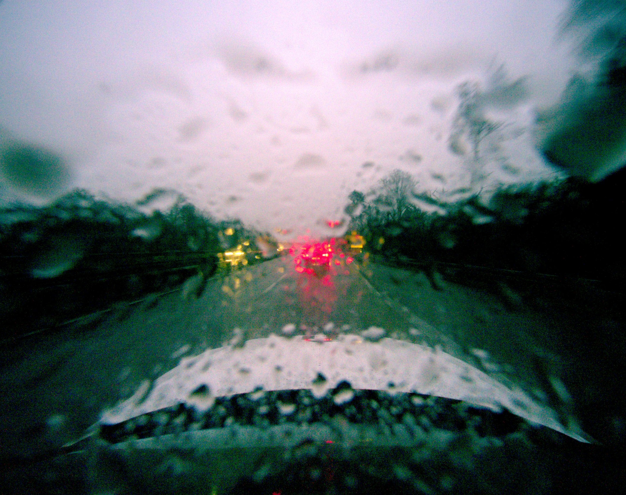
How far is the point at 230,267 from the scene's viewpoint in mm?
16961

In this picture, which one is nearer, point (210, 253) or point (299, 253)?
point (299, 253)

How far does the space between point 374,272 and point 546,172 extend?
34719 mm

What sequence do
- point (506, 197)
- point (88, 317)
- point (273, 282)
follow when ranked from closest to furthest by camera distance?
point (88, 317), point (273, 282), point (506, 197)

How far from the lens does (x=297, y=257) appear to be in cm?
1424

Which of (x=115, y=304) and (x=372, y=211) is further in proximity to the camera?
(x=372, y=211)

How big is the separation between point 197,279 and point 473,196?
94.0 ft

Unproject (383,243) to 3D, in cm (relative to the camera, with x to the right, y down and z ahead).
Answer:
(1249, -47, 4427)

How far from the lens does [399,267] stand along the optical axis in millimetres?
17053

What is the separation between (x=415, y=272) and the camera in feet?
46.0

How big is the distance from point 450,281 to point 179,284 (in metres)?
11.9

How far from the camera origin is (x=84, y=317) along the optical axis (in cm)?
534

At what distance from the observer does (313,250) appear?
559 inches

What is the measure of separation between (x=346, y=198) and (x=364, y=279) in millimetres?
15495

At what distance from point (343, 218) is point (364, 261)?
914cm

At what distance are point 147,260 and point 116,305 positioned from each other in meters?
4.76

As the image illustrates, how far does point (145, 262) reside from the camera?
10.6 m

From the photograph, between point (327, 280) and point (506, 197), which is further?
point (506, 197)

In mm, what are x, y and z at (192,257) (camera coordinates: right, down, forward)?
(-7746, 701, 14544)

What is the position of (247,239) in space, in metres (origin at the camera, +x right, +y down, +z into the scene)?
(-7.84, -0.68, 26.20)

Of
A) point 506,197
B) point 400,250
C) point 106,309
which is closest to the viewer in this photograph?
point 106,309

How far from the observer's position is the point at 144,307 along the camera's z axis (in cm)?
609

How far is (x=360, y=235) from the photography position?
45124mm
